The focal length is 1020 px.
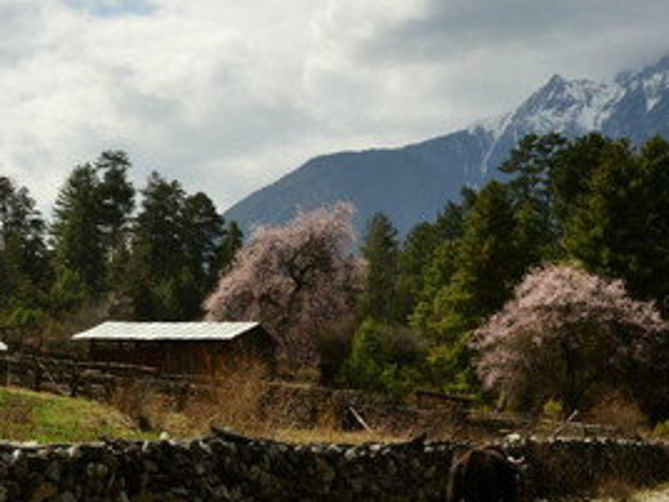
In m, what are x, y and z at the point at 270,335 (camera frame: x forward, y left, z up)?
(57.12, 3.66, -4.82)

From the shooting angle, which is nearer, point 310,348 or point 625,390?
point 625,390

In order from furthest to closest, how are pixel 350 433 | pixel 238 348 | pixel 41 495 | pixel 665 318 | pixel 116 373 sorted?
pixel 665 318, pixel 238 348, pixel 116 373, pixel 350 433, pixel 41 495

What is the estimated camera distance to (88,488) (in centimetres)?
1094

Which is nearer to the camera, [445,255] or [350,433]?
[350,433]

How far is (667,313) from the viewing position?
200 ft

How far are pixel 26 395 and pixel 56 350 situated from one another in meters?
22.5

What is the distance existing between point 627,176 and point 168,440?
52.2 meters

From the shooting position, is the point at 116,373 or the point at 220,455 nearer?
the point at 220,455

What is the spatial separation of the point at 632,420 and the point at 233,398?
2821cm

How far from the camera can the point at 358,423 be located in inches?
1102

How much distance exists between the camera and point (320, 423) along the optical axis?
2606 centimetres

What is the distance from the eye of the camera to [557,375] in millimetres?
53351

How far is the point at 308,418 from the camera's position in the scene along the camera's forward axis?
2613 centimetres

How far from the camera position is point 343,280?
6475 cm

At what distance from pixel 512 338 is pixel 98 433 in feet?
122

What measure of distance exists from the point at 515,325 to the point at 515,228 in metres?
11.7

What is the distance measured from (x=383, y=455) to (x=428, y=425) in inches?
475

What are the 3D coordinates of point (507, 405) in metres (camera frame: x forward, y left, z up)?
(53.65, -8.87, -8.08)

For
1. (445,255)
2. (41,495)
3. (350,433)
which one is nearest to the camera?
(41,495)

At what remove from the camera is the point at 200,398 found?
23729 mm

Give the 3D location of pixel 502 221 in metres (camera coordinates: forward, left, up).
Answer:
(62.83, -10.02, 1.73)

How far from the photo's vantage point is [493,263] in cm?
6190
